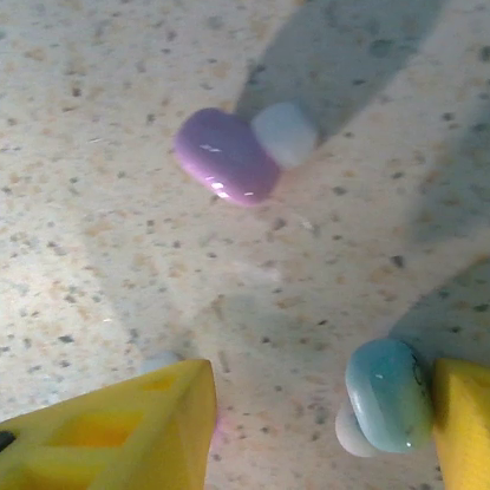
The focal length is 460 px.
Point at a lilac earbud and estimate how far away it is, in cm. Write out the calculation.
Pixel: (237, 158)
Opposite edges: (202, 182), (284, 102)
Apparent span = sqrt((284 - 202)^2 + (182 - 102)^2) = 115 px
True span: about 2.1 cm
Distance from the camera = focal length * true span / apparent span = 460 * 2.1 / 115 = 8.4 cm
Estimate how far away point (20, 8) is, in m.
0.11
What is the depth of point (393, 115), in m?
0.08
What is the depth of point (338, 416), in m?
0.10
